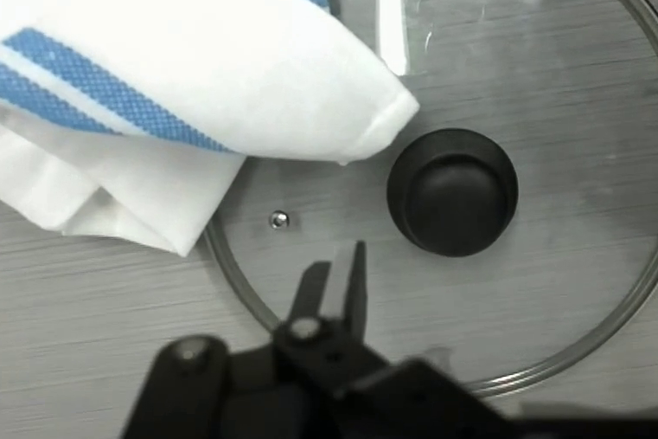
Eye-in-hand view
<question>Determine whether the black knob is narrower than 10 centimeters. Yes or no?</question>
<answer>yes</answer>
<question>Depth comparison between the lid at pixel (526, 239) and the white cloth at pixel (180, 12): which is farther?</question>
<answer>lid</answer>
